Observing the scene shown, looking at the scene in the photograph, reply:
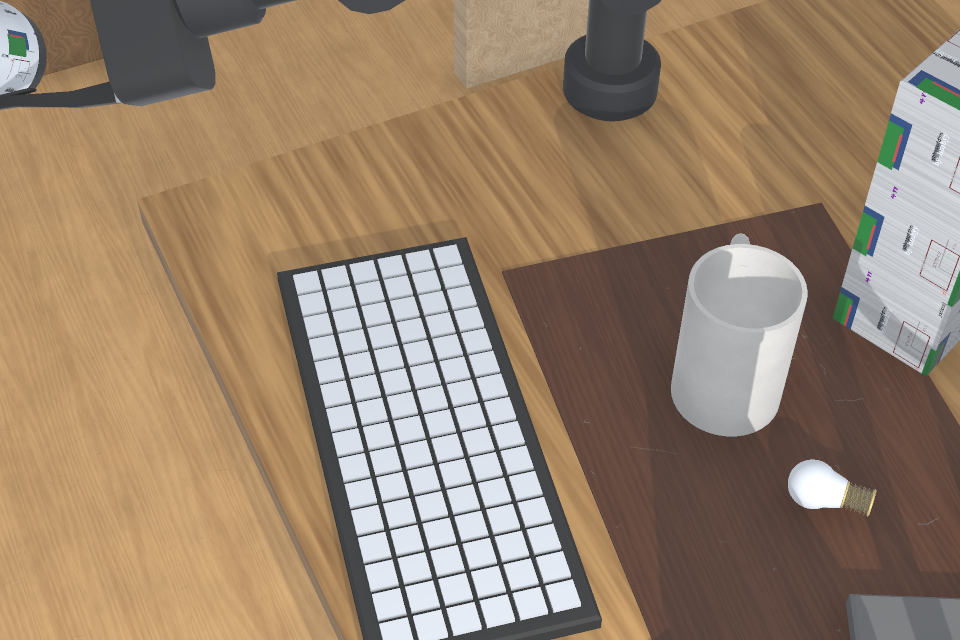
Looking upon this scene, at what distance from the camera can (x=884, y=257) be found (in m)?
0.923

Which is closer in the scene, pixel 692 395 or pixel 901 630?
pixel 901 630

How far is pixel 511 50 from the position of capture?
217.4 cm

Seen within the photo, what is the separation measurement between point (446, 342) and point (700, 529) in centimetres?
19.9

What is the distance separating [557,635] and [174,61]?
1.296 ft

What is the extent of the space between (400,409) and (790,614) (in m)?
0.260

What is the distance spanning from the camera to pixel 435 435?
0.910 meters

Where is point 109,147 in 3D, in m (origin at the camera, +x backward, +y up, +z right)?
(-2.109, 0.242, -0.519)

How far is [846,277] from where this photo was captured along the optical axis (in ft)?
3.141

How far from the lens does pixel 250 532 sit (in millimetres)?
1701

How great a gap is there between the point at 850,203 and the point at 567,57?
23.2 cm

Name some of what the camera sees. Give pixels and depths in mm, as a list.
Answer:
- bulb (826, 488): 874 mm

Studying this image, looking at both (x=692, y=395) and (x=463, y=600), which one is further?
(x=692, y=395)

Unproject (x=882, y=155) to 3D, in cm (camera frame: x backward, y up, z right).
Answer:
(-87.6, 9.6, 23.4)

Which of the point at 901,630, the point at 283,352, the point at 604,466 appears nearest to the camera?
the point at 901,630

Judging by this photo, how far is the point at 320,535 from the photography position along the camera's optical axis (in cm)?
88.2

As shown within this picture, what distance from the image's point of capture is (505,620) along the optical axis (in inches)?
32.57

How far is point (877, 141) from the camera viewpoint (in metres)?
1.104
